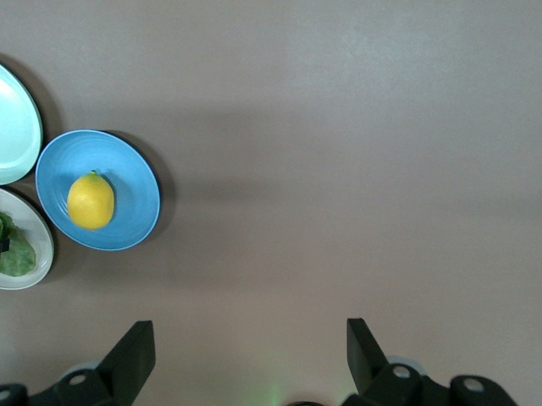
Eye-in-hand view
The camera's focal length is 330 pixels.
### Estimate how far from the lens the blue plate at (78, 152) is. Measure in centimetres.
50.4 centimetres.

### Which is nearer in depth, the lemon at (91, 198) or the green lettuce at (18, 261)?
The lemon.

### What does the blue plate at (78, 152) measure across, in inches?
7.8 inches.

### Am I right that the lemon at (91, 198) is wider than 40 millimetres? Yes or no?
Yes.

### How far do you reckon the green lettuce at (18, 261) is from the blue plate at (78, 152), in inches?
9.5 inches.

